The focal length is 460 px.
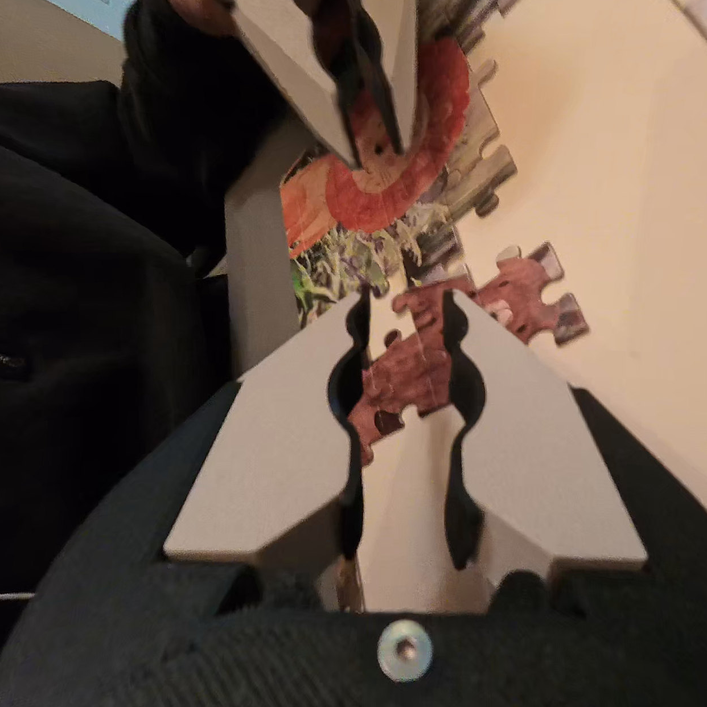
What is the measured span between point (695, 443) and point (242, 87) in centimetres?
32.8

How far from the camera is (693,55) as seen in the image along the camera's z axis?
0.380 ft

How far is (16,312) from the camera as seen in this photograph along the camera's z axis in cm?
27.8

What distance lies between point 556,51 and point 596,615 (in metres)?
0.177

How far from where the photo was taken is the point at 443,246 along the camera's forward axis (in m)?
0.182

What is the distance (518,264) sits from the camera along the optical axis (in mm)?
153

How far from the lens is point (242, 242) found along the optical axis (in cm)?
33.6

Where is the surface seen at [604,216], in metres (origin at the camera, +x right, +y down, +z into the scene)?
(0.078, -0.043, 0.131)

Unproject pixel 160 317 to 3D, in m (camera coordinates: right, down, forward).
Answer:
(-0.117, -0.024, 0.301)

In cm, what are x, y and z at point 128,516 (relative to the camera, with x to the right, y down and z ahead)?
(-3.2, 2.4, 7.4)

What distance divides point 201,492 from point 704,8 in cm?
17.7

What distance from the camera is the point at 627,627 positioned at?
5.3 centimetres

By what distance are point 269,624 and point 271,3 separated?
0.606 ft

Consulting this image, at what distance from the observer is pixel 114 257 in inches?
11.90

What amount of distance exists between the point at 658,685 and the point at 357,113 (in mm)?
259

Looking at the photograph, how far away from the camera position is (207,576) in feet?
0.213

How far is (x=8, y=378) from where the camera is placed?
264 mm
